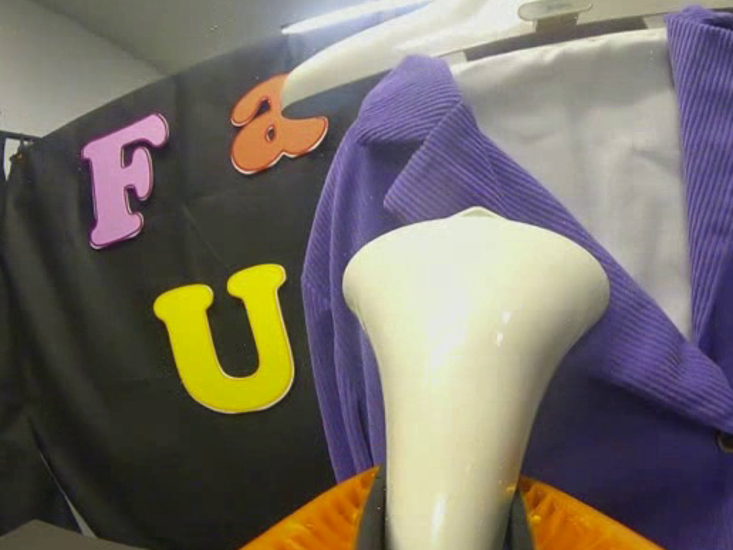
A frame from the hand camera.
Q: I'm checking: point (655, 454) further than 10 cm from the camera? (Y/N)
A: Y
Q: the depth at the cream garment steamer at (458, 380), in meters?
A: It's about 0.121 m away.
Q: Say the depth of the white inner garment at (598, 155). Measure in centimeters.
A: Around 21.3 cm.
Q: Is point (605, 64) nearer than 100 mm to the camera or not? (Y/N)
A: N
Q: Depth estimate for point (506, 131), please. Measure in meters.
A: Estimated at 0.227 m.
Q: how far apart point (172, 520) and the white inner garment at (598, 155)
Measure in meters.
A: That's roughly 1.087 m.
